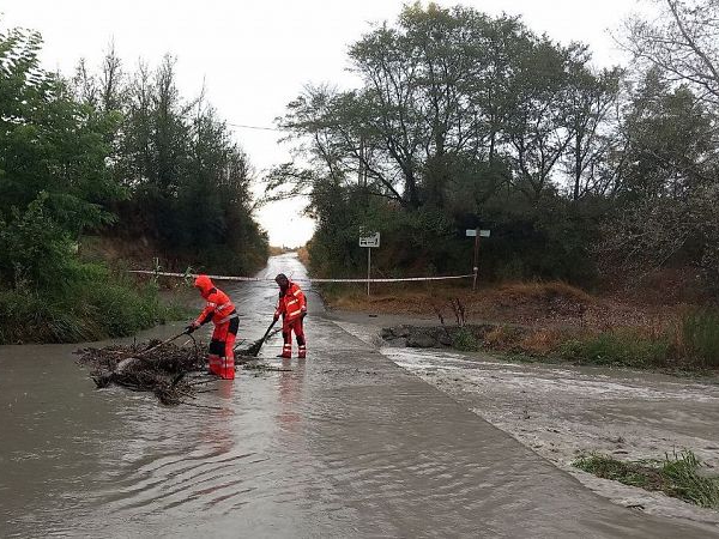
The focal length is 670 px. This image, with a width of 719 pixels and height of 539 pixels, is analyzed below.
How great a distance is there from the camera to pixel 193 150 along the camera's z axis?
33.2 m

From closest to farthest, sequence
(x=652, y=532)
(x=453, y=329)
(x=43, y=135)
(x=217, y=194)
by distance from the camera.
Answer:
(x=652, y=532) < (x=43, y=135) < (x=453, y=329) < (x=217, y=194)

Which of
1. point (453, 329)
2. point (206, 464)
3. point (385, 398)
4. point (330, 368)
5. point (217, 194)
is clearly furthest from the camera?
point (217, 194)

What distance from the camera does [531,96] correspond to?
85.5 ft

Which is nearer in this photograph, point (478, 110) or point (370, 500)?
point (370, 500)

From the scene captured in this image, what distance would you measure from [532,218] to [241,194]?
1940 centimetres

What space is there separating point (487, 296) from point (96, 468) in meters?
20.7

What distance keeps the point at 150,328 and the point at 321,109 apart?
13479 mm

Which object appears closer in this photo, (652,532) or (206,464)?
(652,532)

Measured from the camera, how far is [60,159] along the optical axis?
15.0 metres

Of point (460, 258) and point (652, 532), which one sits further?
point (460, 258)

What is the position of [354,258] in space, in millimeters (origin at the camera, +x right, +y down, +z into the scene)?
(-226, -487, 28850)

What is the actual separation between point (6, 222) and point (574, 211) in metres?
19.9

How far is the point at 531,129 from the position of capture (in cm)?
2636

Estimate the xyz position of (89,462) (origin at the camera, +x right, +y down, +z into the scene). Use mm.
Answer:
(-2394, 1715, 6004)

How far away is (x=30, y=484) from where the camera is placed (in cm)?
538

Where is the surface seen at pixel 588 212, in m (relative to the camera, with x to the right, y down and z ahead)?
(8.94, -2.22, 26.11)

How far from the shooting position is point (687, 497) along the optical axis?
5726 mm

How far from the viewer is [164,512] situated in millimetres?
4951

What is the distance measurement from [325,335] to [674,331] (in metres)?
8.20

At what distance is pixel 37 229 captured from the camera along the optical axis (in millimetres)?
13995

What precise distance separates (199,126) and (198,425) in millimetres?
29030

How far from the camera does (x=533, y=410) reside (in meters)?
9.20
